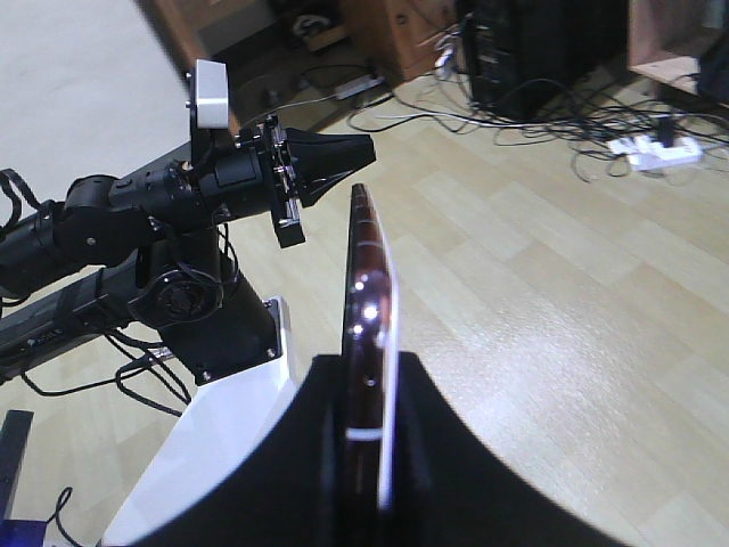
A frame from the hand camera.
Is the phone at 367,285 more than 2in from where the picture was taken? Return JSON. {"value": true}
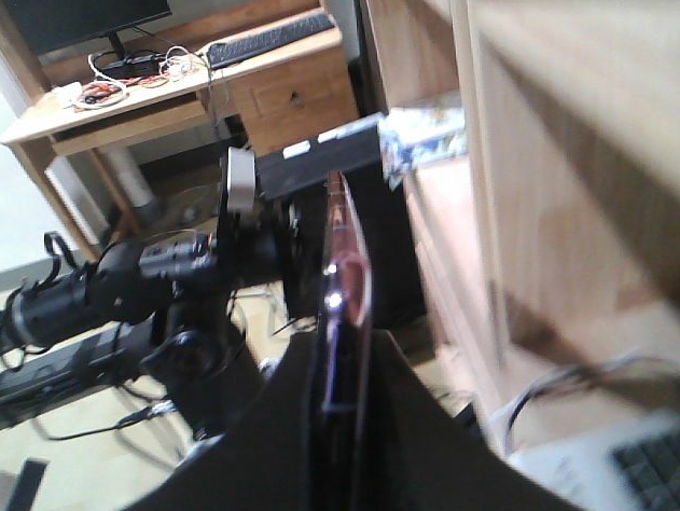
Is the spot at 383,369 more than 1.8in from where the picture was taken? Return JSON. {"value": true}
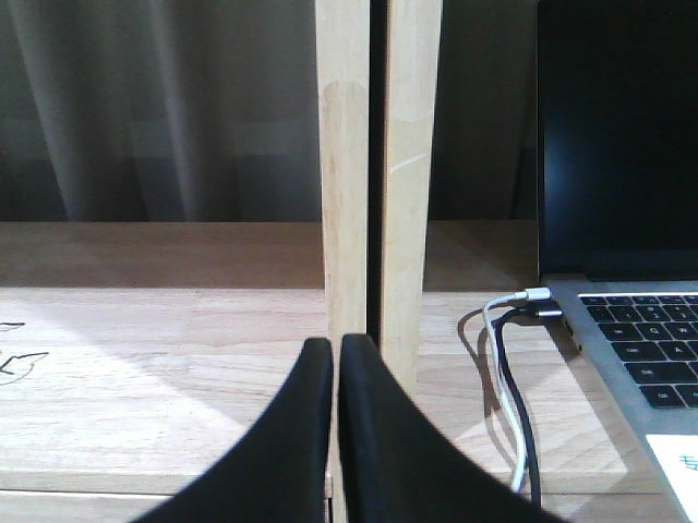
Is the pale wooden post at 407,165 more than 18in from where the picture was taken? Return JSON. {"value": false}
